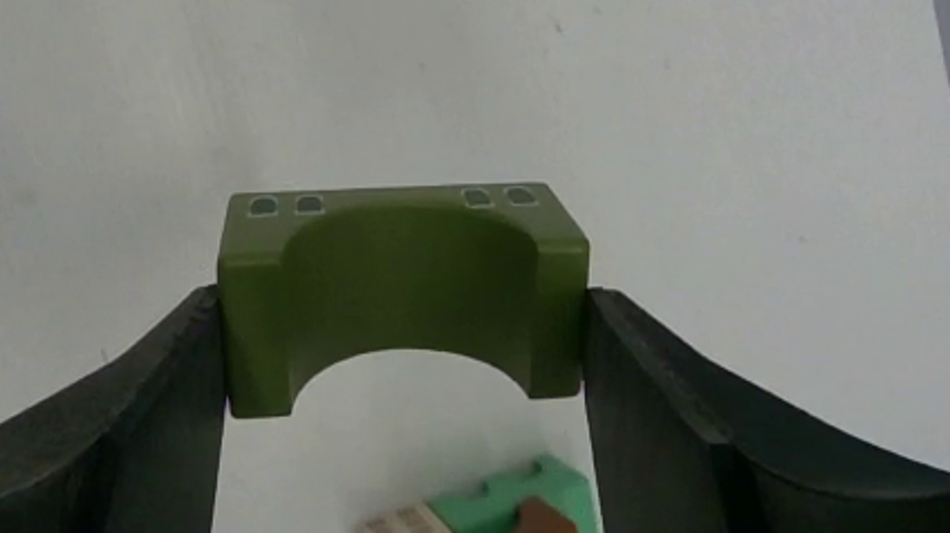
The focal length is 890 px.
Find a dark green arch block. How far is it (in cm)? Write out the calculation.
Position in the image: (473, 272)
Opposite edges: (222, 307), (586, 283)
Size in pixels = √((586 − 222)² + (307 − 283)²) = 365 px
Real size ≈ 5.6 cm
Depth = focal length × real size ÷ size in pixels = 890 × 5.6 ÷ 365 = 13.7 cm
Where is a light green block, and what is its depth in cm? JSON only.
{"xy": [482, 511], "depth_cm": 33.4}
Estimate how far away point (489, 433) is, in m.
0.359
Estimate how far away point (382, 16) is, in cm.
33.2
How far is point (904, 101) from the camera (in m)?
0.431
